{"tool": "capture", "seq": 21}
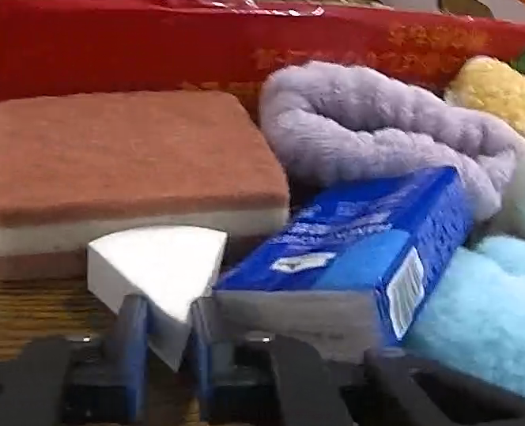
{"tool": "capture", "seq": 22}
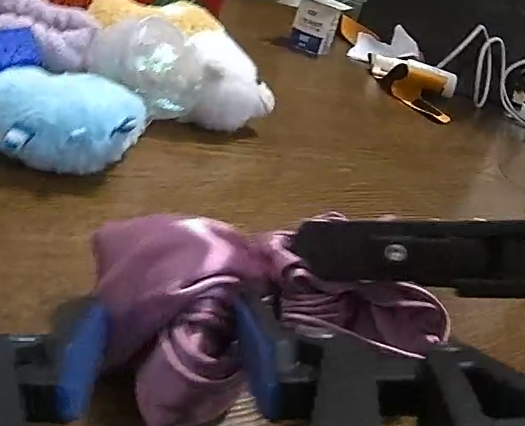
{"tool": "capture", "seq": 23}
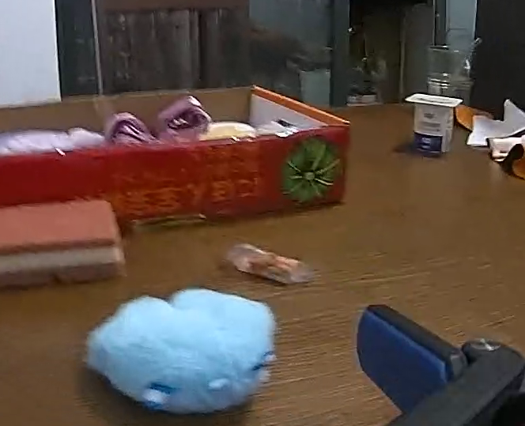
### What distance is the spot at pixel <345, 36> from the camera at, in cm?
245.1

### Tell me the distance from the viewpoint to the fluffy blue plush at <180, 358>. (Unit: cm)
25.2

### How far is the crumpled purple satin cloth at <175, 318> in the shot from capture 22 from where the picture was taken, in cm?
14.5

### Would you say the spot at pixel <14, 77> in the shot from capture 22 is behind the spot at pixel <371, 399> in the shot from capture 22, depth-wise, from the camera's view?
Yes.

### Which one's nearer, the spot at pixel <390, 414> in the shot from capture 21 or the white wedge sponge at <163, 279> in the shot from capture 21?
spot at pixel <390, 414> in the shot from capture 21

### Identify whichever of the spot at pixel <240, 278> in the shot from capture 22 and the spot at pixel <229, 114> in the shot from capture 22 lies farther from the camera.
spot at pixel <229, 114> in the shot from capture 22

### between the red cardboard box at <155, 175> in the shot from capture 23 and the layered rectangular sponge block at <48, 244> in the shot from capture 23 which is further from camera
red cardboard box

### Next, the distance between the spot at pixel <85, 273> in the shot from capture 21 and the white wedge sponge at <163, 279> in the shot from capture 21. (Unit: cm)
3.9

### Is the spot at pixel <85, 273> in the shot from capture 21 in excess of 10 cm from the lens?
Yes.

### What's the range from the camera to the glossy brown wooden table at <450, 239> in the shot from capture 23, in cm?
46.3

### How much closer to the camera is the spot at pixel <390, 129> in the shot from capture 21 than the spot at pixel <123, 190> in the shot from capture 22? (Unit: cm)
6.3

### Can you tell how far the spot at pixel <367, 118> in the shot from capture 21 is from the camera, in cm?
21.5

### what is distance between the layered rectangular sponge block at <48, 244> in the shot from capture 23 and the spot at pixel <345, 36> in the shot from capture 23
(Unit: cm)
228.0

